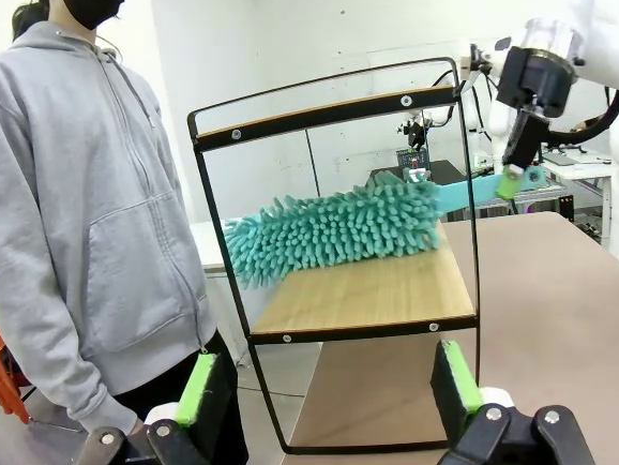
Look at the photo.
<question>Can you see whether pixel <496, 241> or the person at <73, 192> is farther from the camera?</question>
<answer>Pixel <496, 241></answer>
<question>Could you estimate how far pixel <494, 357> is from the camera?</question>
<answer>About 46 centimeters</answer>
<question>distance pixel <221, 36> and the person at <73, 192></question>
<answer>About 249 centimeters</answer>
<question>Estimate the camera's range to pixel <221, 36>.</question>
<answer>About 250 centimeters</answer>
